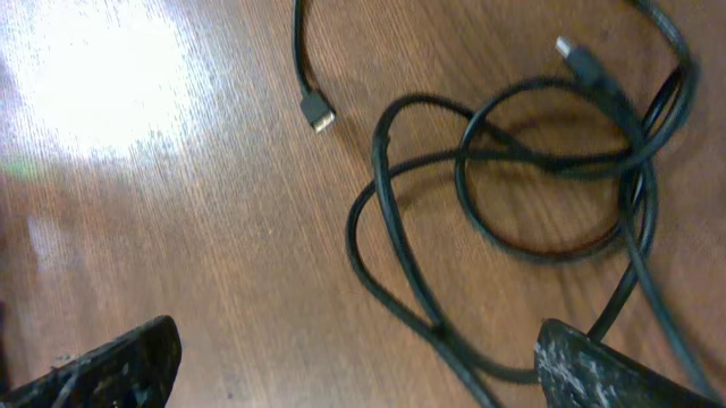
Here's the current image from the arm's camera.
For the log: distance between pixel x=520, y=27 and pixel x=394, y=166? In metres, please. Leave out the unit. 0.113
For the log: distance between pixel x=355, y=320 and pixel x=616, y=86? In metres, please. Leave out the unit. 0.194
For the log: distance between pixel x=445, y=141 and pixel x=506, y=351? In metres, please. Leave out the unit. 0.119
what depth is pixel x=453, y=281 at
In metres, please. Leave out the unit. 0.201
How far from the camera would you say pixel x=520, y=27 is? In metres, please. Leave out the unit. 0.219
